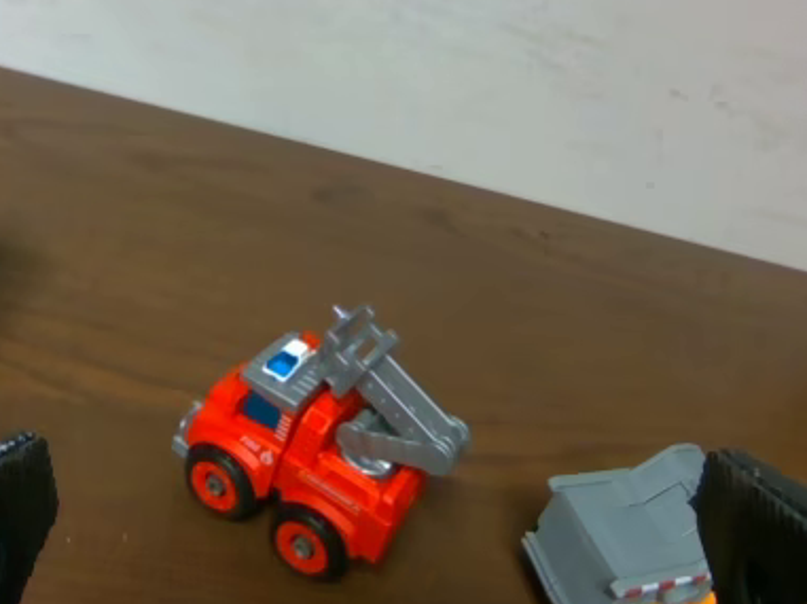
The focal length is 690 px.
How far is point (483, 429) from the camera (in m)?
0.361
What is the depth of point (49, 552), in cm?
24.9
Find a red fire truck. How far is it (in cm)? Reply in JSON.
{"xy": [316, 433], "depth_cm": 25.2}
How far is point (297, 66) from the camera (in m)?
0.579
